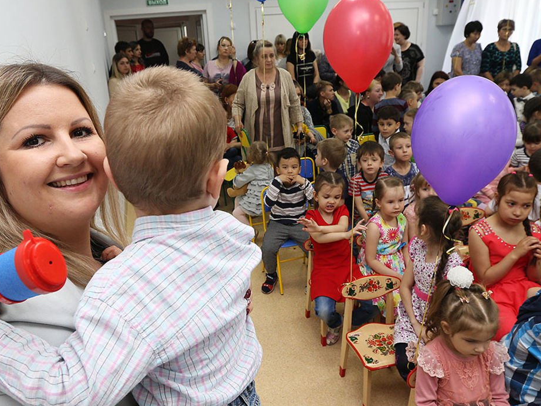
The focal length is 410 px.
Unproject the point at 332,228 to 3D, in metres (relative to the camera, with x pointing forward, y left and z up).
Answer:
(2.77, -0.42, -0.17)

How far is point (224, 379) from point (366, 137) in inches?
157

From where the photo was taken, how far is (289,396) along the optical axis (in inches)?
94.4

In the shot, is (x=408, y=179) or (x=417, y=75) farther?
(x=417, y=75)

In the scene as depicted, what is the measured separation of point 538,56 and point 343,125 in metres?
3.78

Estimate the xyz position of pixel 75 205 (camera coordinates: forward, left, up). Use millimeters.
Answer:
(802, 366, -4)

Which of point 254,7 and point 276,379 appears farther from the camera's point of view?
point 254,7

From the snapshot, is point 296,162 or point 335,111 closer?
point 296,162

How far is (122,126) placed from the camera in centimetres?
71

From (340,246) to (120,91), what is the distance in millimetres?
2253

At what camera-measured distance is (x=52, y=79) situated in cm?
81

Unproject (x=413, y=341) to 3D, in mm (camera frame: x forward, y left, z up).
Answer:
(2104, -735, -706)

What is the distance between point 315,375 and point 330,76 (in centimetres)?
478

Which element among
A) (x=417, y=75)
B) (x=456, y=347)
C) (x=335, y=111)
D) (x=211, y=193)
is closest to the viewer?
(x=211, y=193)

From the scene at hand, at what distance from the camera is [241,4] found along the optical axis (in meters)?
7.67

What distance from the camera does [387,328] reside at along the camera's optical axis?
2.34 m

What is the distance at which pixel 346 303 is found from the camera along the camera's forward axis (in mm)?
2380

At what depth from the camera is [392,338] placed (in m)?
2.27

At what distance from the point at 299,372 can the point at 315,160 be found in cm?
250

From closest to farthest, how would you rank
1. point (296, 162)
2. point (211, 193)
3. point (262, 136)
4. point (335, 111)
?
point (211, 193), point (296, 162), point (262, 136), point (335, 111)

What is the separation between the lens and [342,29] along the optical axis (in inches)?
95.3

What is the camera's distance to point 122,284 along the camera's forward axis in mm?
671

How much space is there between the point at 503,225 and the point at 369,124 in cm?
281
